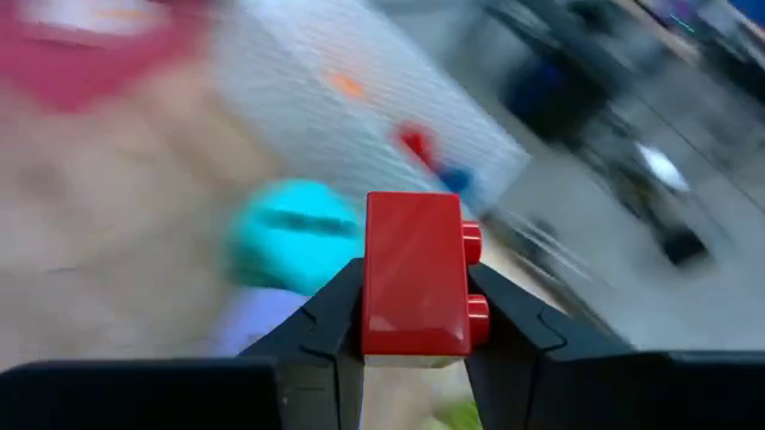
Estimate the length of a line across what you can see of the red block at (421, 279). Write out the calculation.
Physical size ≈ 2.0 cm
Edges: (365, 277), (468, 281)
Size in the image = √((468 − 365)² + (281 − 277)²) = 103 px
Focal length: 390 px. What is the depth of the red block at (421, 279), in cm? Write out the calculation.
Distance from the camera = focal length × physical size / size in the image = 390 × 2.0 / 103 = 7.6 cm
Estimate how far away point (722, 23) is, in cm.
251.3
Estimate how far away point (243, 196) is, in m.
0.367
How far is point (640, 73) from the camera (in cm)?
279.2
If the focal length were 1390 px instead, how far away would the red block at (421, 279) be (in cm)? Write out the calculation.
Distance from the camera = focal length × physical size / size in the image = 1390 × 2.0 / 103 = 27.0 cm
